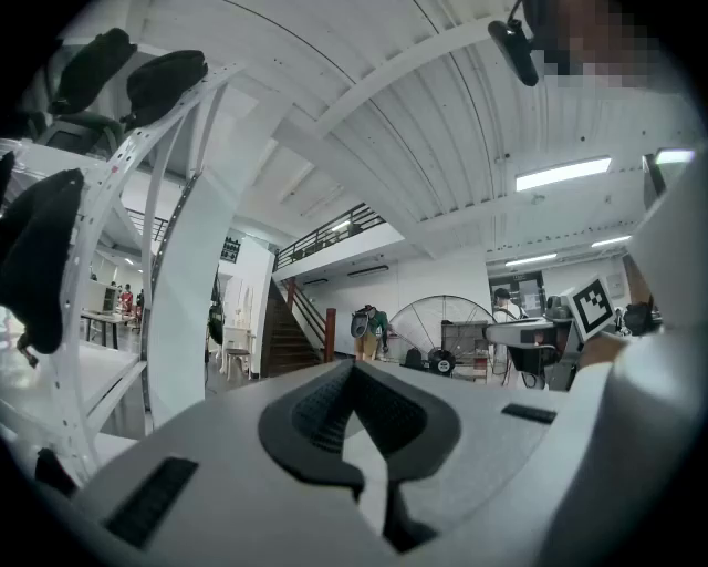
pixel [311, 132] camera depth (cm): 107
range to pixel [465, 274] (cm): 309
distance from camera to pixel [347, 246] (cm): 369
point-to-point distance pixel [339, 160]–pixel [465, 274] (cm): 319
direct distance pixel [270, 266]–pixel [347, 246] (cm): 173
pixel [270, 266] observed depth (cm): 267
